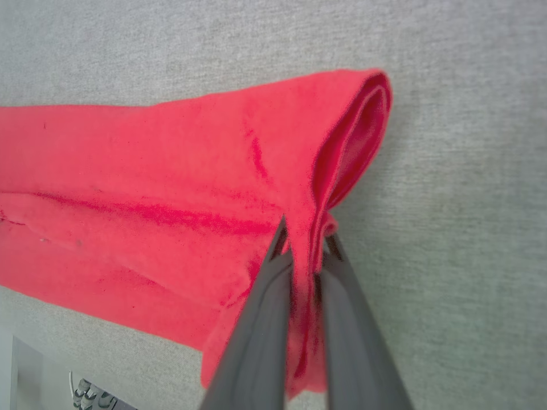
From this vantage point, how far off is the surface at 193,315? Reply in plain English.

In camera coordinates, the surface at 193,315 has a depth of 6.5 inches.

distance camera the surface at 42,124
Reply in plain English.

In this image, the depth of the surface at 42,124 is roughly 8.9 inches.

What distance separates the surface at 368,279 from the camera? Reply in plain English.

The picture puts the surface at 368,279 at a depth of 4.5 inches.

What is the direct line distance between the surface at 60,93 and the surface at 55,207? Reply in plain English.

The distance from the surface at 60,93 to the surface at 55,207 is 3.5 inches.

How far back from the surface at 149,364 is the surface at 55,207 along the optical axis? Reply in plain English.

The front-to-back separation from the surface at 149,364 back to the surface at 55,207 is 1.2 inches.

